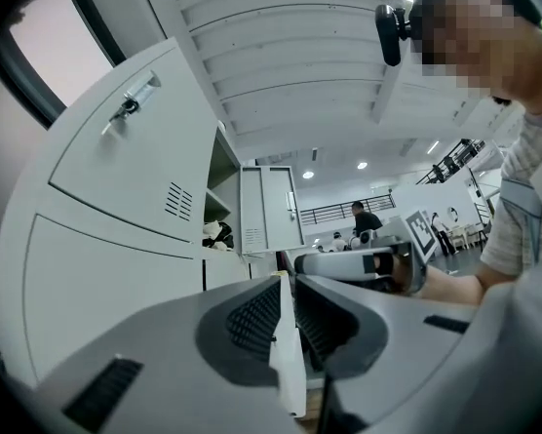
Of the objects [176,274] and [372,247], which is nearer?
[372,247]

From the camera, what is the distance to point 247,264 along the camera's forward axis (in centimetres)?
55.4

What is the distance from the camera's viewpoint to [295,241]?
23.61 inches

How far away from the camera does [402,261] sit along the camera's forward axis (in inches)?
5.25

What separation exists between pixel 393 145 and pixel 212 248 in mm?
6554

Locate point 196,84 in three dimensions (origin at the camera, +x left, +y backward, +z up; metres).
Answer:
(0.238, -0.329, 0.394)

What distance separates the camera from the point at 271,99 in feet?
4.231

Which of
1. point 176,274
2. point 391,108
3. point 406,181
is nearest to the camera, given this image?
point 176,274

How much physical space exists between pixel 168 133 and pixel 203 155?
0.431 ft

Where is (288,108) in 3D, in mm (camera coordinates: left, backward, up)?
(-168, -1388, 1200)

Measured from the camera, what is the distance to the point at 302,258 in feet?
0.493

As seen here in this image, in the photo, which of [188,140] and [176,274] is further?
[188,140]

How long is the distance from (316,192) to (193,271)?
665.1 centimetres

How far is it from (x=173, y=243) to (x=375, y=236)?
13.10 inches

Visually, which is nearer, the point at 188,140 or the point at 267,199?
the point at 188,140

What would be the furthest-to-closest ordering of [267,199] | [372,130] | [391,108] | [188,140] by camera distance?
[372,130]
[391,108]
[267,199]
[188,140]

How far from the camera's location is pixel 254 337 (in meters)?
0.083

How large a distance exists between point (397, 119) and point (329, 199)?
5.082 metres

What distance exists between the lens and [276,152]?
66.81 inches

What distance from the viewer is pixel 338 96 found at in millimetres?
1210

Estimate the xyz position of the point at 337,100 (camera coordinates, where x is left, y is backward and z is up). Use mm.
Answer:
(-726, -1268, 1302)

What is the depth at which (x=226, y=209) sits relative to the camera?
610 millimetres

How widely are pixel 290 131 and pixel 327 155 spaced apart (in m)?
3.759
